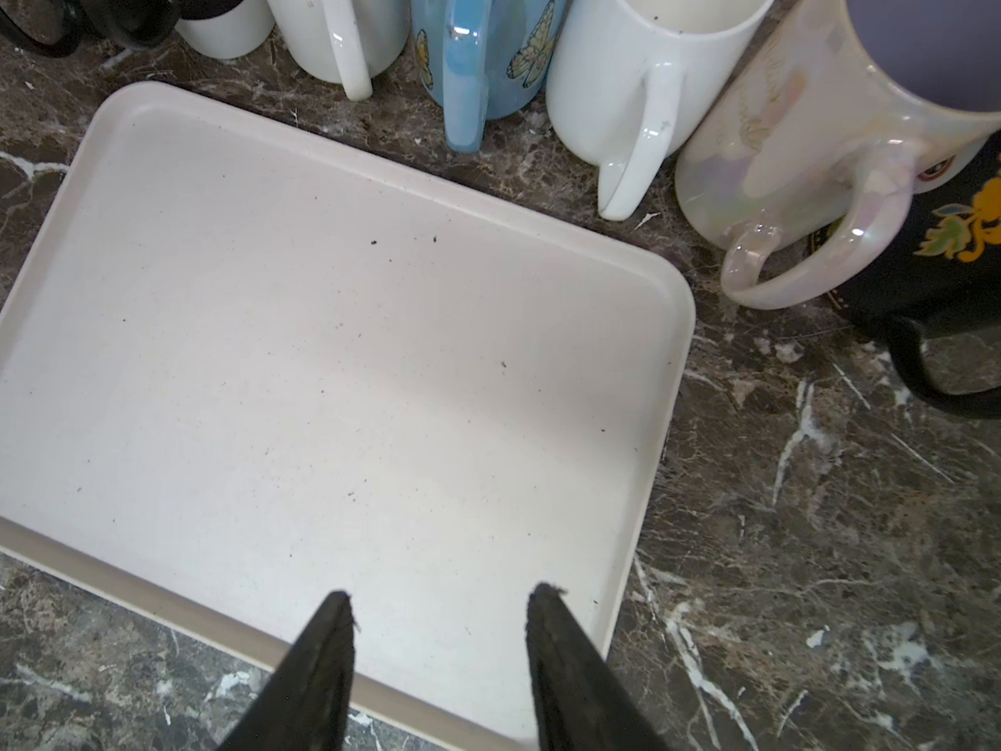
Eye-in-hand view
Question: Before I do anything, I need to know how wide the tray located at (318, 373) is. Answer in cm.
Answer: 38.0 cm

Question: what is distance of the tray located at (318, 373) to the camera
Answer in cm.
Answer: 24.8 cm

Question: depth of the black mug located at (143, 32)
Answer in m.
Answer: 0.229 m

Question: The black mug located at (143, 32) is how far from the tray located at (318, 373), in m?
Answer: 0.198 m

